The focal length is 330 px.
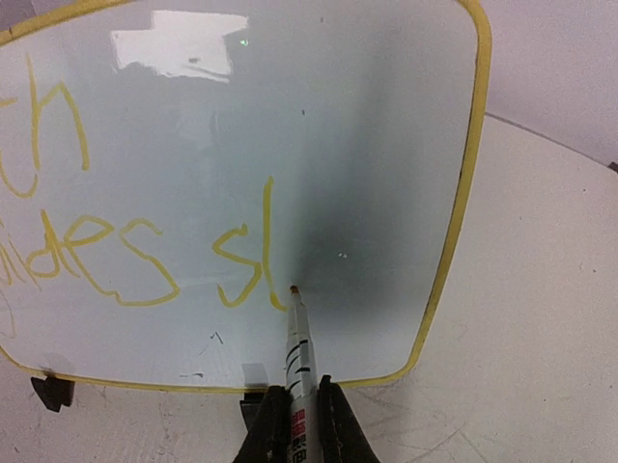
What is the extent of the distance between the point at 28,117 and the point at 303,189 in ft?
0.41

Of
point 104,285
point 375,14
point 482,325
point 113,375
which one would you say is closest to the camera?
point 375,14

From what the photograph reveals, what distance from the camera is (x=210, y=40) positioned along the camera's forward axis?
96mm

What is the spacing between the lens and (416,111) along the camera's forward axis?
4.41 inches

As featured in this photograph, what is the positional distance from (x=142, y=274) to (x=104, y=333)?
0.06m

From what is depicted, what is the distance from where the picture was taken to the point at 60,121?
0.11 meters

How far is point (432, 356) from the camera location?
22.4 cm

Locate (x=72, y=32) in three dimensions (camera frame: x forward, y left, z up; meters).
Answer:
(0.088, 0.086, 0.075)

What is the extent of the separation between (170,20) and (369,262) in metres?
0.13

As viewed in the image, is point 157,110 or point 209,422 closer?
point 157,110

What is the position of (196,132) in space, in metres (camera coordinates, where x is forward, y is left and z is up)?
(0.113, 0.038, 0.036)

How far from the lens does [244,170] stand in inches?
4.82

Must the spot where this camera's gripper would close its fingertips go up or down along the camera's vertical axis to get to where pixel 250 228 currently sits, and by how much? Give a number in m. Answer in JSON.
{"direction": "up", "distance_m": 0.053}

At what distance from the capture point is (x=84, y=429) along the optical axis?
0.597 ft

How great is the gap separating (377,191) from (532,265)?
23.8 cm

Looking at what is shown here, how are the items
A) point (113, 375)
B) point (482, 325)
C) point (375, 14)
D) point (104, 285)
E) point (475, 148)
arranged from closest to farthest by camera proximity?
1. point (375, 14)
2. point (475, 148)
3. point (104, 285)
4. point (113, 375)
5. point (482, 325)

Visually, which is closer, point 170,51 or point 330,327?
point 170,51

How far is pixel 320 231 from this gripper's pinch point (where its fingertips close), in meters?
0.07

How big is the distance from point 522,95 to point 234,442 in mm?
519

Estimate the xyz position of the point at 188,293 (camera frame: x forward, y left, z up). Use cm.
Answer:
(15.3, 5.5, -3.0)

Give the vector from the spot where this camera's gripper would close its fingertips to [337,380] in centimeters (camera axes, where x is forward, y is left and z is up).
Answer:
(10.2, -2.0, -4.3)

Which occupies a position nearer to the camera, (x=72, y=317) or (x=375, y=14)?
(x=375, y=14)

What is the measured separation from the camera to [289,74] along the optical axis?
0.10 metres

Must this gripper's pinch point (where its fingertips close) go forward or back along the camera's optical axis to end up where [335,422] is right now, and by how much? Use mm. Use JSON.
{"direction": "back", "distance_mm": 26}

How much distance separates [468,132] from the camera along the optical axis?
0.12m

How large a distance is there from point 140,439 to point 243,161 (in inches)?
8.11

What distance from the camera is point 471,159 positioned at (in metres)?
0.12
